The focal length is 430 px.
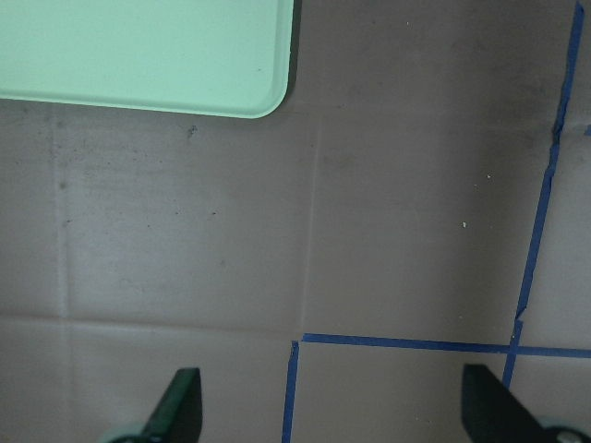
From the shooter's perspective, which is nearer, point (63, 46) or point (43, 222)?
point (63, 46)

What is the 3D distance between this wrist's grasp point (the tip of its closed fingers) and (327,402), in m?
0.352

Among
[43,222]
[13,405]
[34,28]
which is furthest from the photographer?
[13,405]

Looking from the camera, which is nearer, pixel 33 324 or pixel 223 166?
pixel 223 166

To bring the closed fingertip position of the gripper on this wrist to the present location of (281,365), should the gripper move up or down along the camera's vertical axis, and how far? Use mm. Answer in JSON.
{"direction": "down", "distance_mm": 101}

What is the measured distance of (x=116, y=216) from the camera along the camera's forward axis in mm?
427

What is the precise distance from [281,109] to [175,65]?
10.4 centimetres

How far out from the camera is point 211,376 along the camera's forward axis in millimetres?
469

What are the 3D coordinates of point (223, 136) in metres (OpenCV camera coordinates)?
(-0.074, -0.080, 0.411)

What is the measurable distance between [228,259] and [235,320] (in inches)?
2.69

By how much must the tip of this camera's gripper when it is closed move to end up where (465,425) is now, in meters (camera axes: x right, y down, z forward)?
(0.044, 0.009, -0.017)

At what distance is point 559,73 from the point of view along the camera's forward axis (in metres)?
0.404

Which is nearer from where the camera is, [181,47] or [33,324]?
[181,47]

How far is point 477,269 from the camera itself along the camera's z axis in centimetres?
44.6

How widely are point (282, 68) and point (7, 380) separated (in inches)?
17.61

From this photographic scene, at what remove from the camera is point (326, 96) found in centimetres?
40.5

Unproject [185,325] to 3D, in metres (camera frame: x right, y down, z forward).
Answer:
(-0.124, 0.114, 0.455)

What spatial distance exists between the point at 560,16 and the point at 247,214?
0.348 m

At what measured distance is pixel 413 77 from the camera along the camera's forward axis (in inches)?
15.84

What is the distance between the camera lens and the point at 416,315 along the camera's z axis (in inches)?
17.99

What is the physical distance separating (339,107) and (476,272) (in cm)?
22.4

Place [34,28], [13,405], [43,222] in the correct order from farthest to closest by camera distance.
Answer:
[13,405], [43,222], [34,28]

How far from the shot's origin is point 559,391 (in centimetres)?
48.2

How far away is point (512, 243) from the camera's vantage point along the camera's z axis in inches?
17.35

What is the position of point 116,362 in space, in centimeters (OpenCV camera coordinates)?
(-20.1, 15.7, 46.4)

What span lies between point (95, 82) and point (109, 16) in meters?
0.060

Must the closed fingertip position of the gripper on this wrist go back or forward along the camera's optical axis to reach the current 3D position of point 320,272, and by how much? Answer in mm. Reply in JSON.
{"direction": "forward", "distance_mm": 285}
